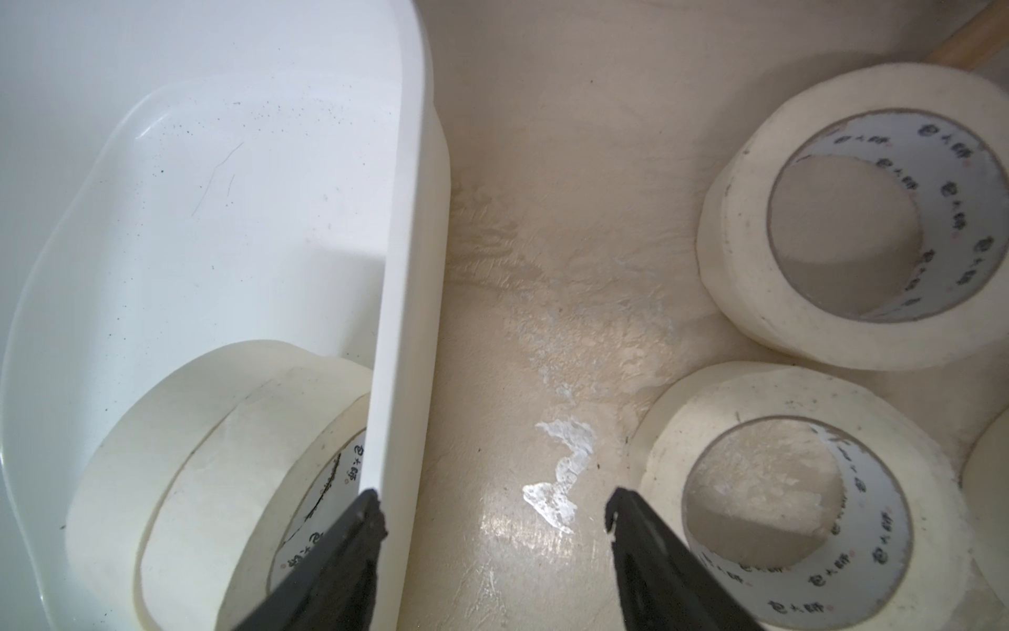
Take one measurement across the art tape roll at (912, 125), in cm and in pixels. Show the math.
Actual span ~ 11.3 cm
Edges: (852, 72), (852, 367)
Span in the image = 367 - 72 = 295 px
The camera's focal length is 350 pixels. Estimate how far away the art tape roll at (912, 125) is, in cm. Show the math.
Depth = focal length * actual span / span in the image = 350 * 11.3 / 295 = 13.4 cm
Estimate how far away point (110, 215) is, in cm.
28.2
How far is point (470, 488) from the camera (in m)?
0.216
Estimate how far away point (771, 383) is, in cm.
14.9
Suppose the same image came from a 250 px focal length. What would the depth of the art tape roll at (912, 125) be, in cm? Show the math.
Depth = focal length * actual span / span in the image = 250 * 11.3 / 295 = 9.6 cm
